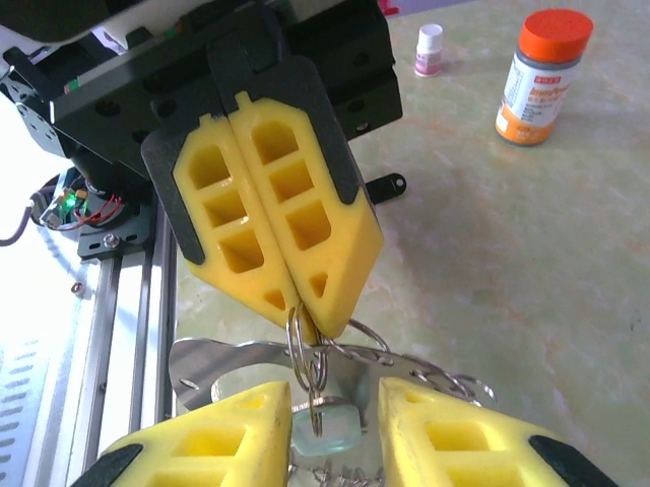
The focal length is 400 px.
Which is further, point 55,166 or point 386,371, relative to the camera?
point 55,166

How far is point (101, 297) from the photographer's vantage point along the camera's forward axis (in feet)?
1.124

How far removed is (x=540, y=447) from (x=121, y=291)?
1.169 feet

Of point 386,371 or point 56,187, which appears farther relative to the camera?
point 56,187

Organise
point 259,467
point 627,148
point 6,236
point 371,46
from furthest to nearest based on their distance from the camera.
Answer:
point 6,236, point 627,148, point 371,46, point 259,467

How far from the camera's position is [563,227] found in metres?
0.333

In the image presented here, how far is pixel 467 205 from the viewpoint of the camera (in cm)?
35.7

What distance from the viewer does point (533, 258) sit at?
0.319 metres

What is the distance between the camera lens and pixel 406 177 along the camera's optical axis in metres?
0.385

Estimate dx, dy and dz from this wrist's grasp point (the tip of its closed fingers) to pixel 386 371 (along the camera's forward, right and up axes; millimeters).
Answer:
(17, 15, 1)

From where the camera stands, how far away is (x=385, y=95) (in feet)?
0.472

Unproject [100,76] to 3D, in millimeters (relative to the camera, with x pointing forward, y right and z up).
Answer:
(113, -66, 48)

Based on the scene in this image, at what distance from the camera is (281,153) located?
11.0cm

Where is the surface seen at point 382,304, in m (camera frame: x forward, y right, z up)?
(0.310, 0.043, -0.047)

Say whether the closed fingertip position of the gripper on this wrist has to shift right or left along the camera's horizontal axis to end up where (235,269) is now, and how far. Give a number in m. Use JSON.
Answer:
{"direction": "left", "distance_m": 0.026}

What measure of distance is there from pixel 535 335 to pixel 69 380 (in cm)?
35.1

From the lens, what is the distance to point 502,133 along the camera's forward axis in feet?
1.291

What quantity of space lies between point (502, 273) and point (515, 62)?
186 millimetres

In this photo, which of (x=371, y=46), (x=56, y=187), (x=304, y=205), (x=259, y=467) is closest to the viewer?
(x=259, y=467)

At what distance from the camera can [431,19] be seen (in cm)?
55.3

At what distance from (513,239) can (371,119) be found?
0.230 m

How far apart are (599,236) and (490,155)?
0.123 metres

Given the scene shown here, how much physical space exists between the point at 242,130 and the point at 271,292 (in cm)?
4.3

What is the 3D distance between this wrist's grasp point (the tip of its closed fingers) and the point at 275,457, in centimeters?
2.3

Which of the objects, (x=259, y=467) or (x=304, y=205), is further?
(x=304, y=205)

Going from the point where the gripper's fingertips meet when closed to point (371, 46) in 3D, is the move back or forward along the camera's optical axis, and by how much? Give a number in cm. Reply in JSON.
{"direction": "forward", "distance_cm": 3.4}

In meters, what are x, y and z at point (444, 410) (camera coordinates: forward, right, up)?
(0.074, 0.022, -0.031)
